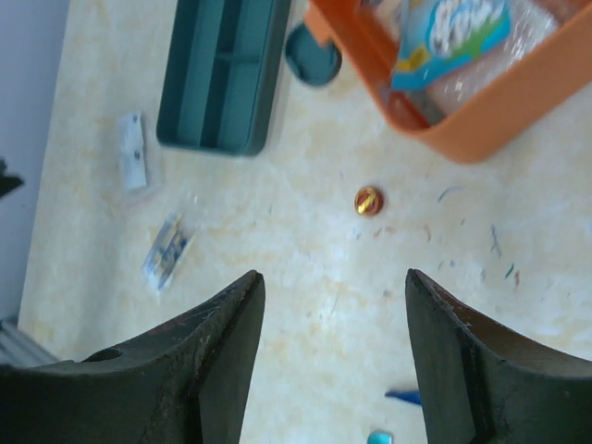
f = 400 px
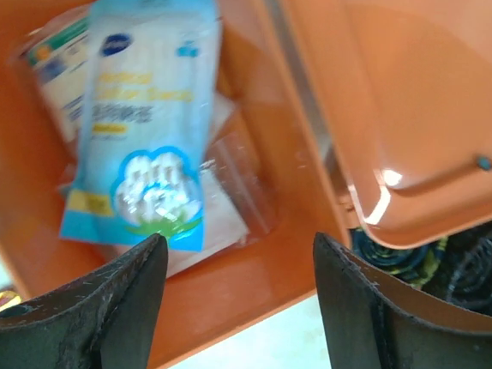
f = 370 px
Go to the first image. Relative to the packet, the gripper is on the left.
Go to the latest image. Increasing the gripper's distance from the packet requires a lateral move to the right.
